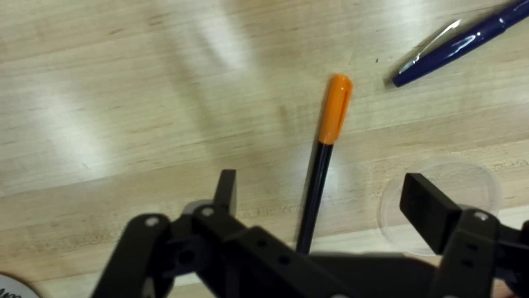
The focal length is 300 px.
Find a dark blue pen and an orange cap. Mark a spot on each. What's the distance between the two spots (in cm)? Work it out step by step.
Dark blue pen: pixel (450, 49), depth: about 16.2 cm
Orange cap: pixel (337, 110), depth: about 17.8 cm
Gap in the image plane: about 6.4 cm
Depth gap = 17.8 - 16.2 = 1.6 cm
Total distance = sqrt(gap in the image plane^2 + depth gap^2) = sqrt(6.4^2 + 1.6^2) = 6.6 cm
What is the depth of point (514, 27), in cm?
17.0
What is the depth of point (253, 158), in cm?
19.9
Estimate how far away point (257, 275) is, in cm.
8.1
